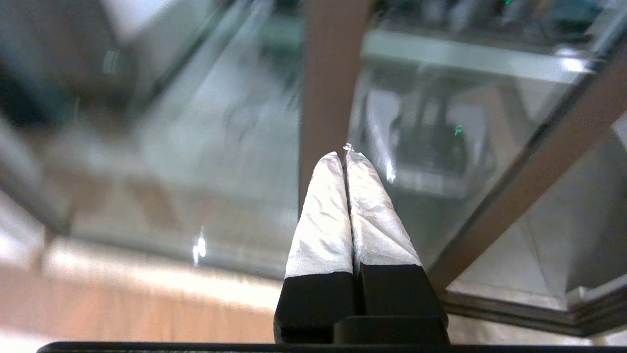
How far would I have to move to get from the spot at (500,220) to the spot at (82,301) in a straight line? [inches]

50.2

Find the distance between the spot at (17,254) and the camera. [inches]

42.8

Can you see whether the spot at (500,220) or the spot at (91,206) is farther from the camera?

spot at (91,206)

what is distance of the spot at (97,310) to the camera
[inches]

41.1

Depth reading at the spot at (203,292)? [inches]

45.7

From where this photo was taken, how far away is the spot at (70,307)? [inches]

40.9

